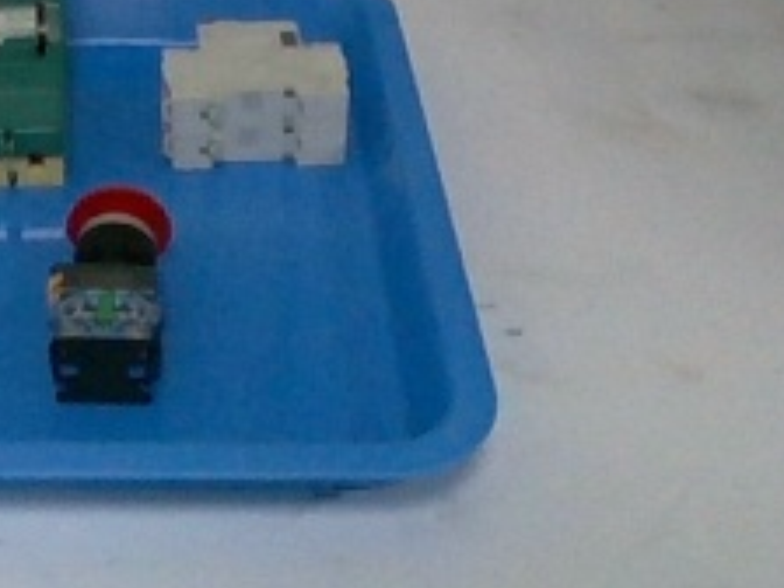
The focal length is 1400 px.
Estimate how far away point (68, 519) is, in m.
0.43
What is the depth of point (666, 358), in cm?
49.5
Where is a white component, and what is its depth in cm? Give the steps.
Position in the image: (257, 92)
Edges: (162, 94), (348, 94)
Apparent size = 348 - 162 = 186 px
True size: about 7.7 cm
Depth = focal length * true size / apparent size = 1400 * 7.7 / 186 = 58.0 cm
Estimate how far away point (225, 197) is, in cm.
57.7
